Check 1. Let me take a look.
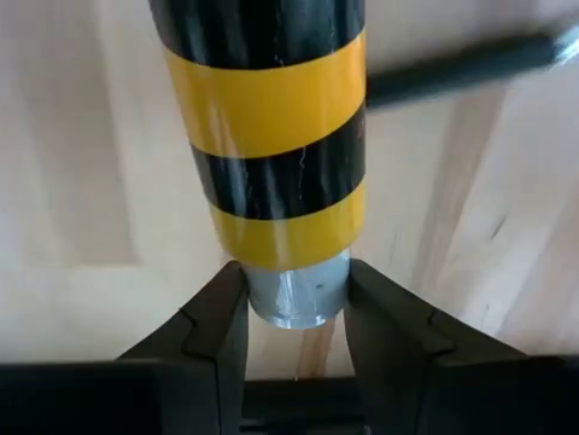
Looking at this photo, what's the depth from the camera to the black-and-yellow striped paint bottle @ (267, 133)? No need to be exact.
6 cm
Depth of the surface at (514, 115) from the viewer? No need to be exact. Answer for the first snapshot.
14 cm
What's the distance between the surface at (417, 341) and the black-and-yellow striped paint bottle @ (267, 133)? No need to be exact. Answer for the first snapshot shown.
4 cm
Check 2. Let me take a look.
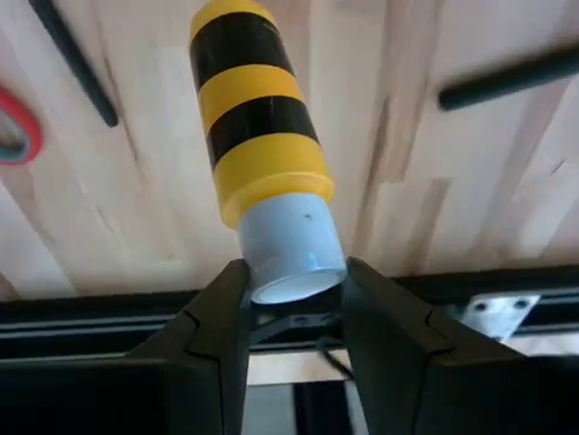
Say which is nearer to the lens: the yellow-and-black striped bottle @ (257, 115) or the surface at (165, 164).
the yellow-and-black striped bottle @ (257, 115)
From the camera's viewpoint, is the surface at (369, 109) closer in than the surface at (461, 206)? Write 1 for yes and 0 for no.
1
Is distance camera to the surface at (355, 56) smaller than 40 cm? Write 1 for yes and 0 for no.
1
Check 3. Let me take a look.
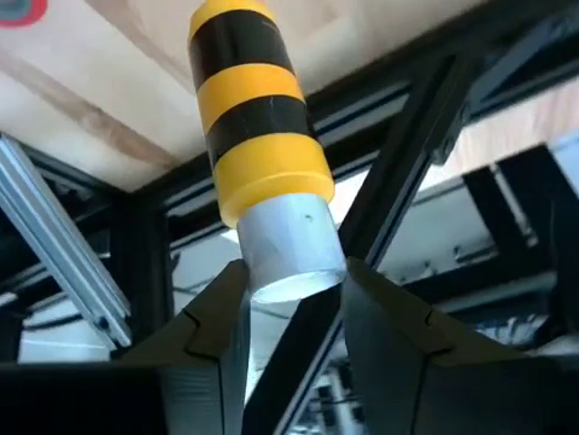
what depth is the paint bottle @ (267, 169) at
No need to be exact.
10 cm
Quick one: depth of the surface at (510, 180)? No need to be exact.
66 cm
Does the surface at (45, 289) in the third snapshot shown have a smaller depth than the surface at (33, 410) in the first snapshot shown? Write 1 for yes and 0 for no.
0
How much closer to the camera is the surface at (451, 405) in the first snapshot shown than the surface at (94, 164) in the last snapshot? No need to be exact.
19 cm
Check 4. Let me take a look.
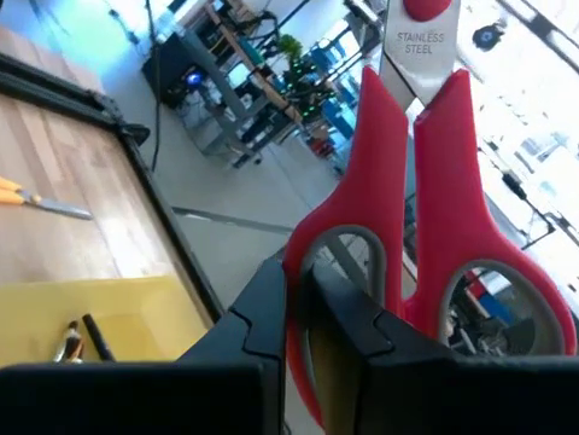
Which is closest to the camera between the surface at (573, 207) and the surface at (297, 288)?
the surface at (297, 288)
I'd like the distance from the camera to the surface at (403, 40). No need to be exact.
10 cm
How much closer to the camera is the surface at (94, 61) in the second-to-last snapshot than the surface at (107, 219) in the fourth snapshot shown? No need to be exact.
36 cm
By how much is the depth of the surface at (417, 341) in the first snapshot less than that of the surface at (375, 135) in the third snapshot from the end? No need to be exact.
15 cm
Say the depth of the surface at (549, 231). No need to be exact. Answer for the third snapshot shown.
60 cm
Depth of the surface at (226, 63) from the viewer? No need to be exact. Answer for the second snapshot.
11 cm
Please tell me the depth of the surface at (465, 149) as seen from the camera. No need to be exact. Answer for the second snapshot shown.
23 cm
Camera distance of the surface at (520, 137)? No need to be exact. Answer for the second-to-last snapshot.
32 cm
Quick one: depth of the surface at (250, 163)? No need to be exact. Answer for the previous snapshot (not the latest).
10 cm
